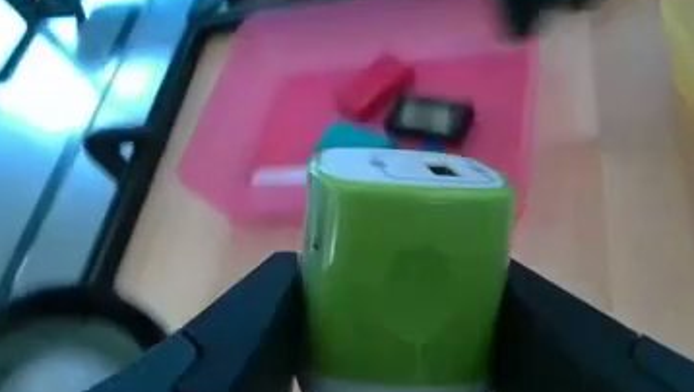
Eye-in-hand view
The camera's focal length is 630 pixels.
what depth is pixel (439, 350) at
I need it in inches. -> Its depth is about 3.5 inches.
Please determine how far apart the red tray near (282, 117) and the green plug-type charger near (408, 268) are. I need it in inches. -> 19.2 inches
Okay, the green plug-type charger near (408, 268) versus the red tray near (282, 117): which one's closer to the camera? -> Going with the green plug-type charger.
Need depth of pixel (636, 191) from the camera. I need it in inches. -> Estimated at 16.0 inches.
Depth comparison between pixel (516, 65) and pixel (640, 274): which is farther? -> Looks like pixel (516, 65).
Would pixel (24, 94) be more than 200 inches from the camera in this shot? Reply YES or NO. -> NO.
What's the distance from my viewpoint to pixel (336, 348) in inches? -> Close to 3.5 inches.
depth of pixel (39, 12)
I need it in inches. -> I'd estimate 105.9 inches.
